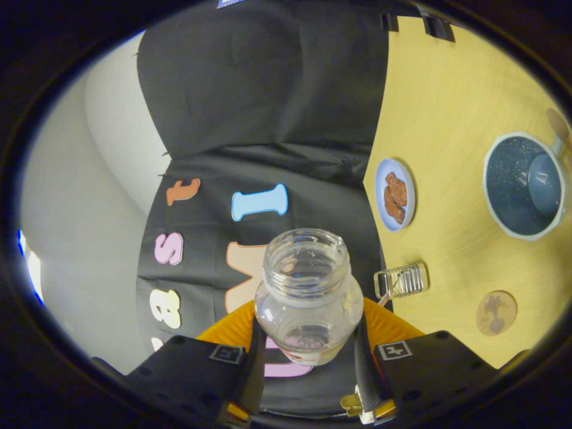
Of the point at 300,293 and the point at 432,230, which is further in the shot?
the point at 432,230

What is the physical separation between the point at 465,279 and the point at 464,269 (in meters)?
0.018

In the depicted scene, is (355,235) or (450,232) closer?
(450,232)

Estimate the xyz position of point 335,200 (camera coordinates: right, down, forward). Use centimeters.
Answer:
(21.6, -7.3, 84.7)

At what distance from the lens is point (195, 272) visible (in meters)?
0.841

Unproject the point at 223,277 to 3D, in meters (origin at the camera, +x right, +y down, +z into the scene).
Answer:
(-0.281, 0.310, 0.791)

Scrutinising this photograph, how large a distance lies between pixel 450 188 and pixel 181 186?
1450mm

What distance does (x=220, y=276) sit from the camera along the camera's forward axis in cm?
79.7

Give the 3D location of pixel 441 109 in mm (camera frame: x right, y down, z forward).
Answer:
(257, -218, 206)

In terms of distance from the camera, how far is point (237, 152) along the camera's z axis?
121.8cm

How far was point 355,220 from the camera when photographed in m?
0.772

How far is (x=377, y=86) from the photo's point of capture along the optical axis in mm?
674

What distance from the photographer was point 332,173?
0.960 metres

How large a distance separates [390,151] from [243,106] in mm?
893

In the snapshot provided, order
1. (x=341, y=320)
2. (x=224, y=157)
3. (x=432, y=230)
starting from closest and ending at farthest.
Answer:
(x=341, y=320) → (x=432, y=230) → (x=224, y=157)

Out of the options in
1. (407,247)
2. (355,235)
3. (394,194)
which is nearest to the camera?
(407,247)

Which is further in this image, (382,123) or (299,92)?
(299,92)

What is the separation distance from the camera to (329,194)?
0.868 meters

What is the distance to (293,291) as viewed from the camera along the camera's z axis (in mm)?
83

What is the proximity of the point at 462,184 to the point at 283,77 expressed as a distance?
955 millimetres

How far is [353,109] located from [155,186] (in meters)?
2.063

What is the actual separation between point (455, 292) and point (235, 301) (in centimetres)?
76.0

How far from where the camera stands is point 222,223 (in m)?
0.955
